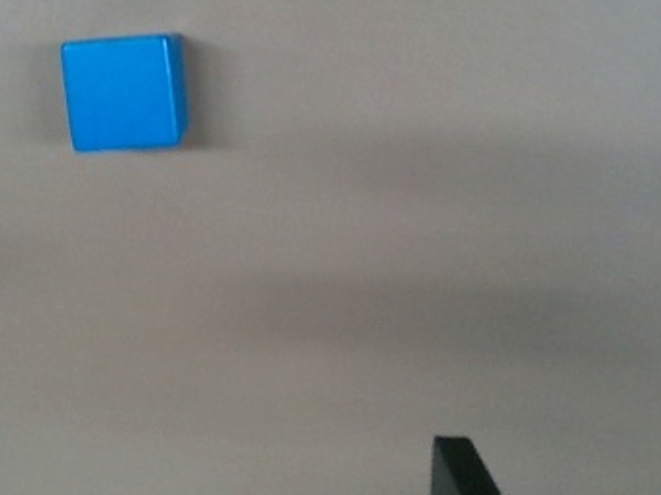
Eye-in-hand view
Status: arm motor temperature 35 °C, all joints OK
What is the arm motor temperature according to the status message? 35 °C
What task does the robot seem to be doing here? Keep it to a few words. Possibly picking up a block
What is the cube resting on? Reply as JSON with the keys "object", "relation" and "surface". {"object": "blue cube", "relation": "on", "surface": "plain grey-beige surface"}
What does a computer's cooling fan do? It moves air over hot parts to keep them from overheating.
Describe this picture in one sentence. A blue cube sits near the upper left of a plain grey-beige surface, with a dark piece, probably part of the gripper, poking in at the bottom edge.
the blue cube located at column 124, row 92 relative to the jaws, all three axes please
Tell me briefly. Move 5.1 centimetres to the left, 7.7 centimetres up and 18.5 centimetres forward.
